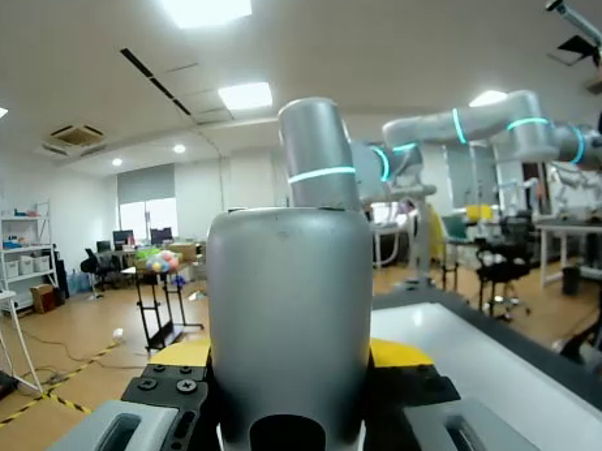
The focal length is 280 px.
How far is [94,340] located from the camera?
202.2 cm

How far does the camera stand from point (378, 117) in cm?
413.2

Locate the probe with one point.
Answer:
[289, 331]

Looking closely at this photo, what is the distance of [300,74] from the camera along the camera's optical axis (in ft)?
9.127

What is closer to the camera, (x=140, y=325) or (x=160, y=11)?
(x=160, y=11)

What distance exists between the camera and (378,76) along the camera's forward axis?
287.0cm

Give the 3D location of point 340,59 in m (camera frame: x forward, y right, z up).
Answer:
(2.499, 0.424, 1.738)

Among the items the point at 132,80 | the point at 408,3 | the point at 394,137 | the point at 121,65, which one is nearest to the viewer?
the point at 394,137

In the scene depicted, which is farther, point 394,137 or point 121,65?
point 121,65

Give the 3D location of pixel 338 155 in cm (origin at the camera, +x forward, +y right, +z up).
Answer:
(37.2, 5.2, 9.6)

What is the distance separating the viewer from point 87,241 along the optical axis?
4244 mm

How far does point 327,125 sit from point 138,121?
12.835 ft

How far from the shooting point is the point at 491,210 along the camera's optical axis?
416.3 cm

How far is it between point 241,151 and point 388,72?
9.952 ft

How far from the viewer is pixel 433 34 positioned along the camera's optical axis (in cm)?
193.9

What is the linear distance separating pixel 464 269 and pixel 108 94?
5.187m

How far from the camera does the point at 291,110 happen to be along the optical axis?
36.9 cm

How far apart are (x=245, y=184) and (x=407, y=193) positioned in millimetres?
3471
